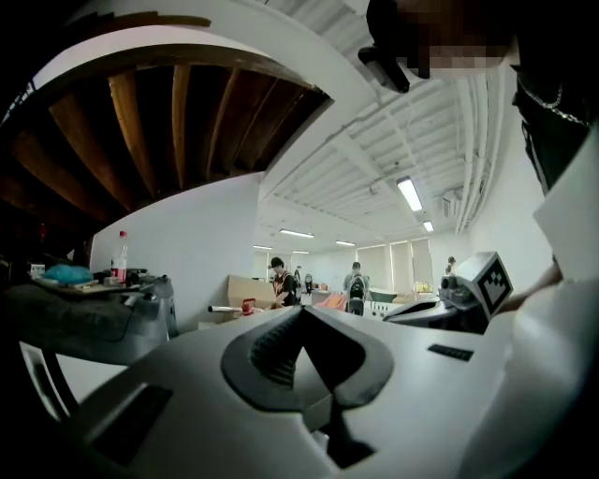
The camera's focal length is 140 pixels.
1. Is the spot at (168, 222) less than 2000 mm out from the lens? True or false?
true
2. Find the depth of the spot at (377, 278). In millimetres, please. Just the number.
5628
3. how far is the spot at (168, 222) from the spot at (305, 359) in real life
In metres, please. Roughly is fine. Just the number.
1.59
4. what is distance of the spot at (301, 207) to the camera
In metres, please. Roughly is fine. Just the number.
3.15
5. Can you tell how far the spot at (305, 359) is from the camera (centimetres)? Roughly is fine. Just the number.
48
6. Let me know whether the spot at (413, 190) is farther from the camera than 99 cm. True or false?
true
